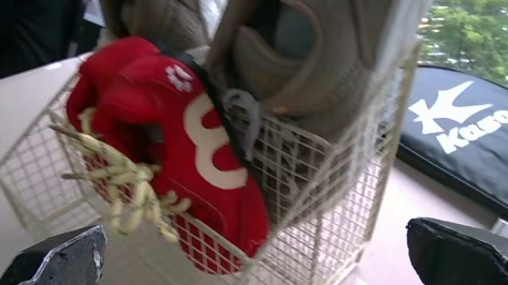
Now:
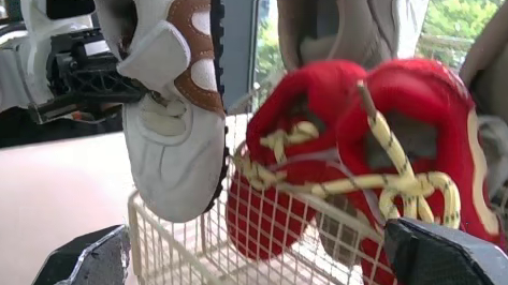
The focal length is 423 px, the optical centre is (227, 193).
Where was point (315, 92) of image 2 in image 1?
[104, 82]
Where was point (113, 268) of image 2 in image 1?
on the gripper
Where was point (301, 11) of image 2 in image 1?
out of view
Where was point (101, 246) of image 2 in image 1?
on the gripper
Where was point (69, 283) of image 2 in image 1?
on the gripper
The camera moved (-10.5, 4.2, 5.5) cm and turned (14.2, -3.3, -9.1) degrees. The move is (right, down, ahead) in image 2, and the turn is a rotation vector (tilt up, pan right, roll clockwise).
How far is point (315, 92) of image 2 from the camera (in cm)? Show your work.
Match in image 1: (104, 82)
Lens distortion: small
Without the rotation = (104, 82) rotated by (-14.2, 3.3, 9.1) degrees = (144, 175)
Parallax in x = 144 - 315 = -171 px
Pixels from centre = 144 - 227 = -83 px
Depth = (focal length * move right - pixels from centre * move ahead) / parallax = (423 * (-10.5) - (-83) * 5.5) / (-171) = (-4441.5 - (-456.5)) / (-171) = -3985 / (-171) = 23.3 cm
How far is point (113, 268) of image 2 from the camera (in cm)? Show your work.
Match in image 1: it moves with the camera, so can't triangulate
Depth by eye: about 9.3 cm
